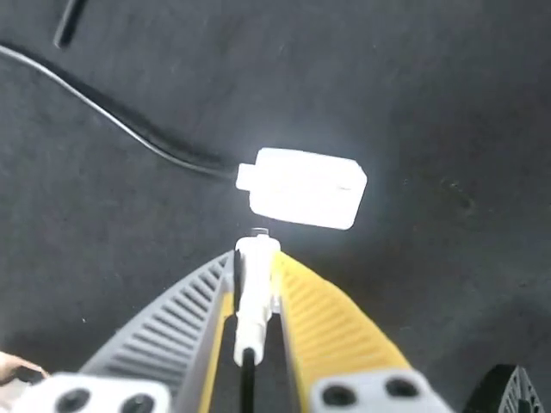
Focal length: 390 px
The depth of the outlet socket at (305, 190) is 176mm.
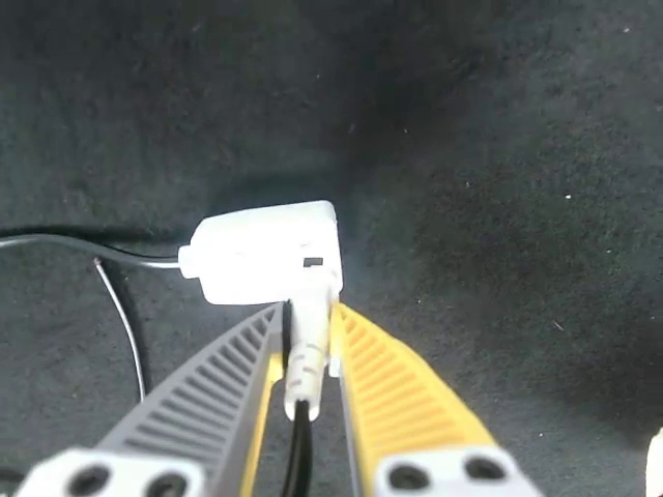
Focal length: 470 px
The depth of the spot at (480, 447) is 77mm.
